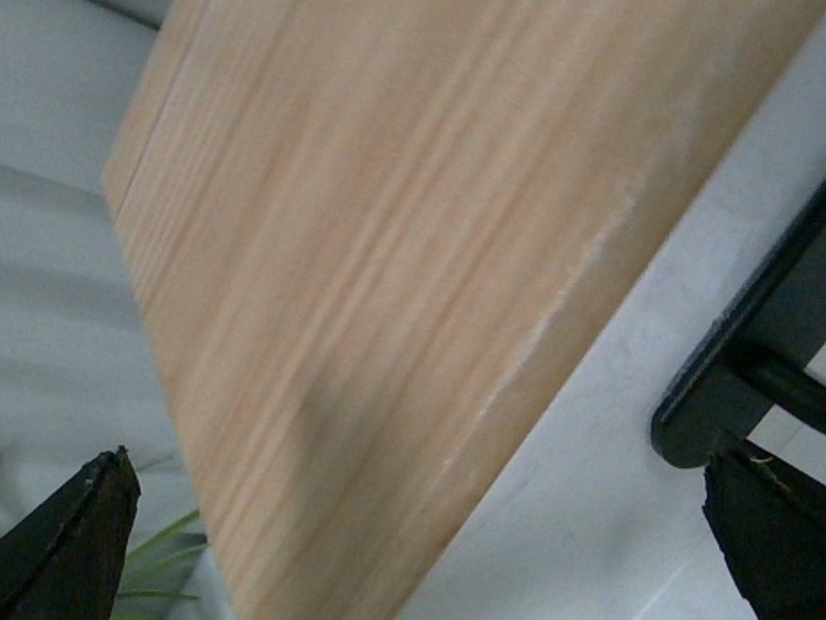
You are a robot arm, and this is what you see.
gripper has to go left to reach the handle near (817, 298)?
No.
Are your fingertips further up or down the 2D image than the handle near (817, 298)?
Down.
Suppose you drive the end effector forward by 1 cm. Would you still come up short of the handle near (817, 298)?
Yes.
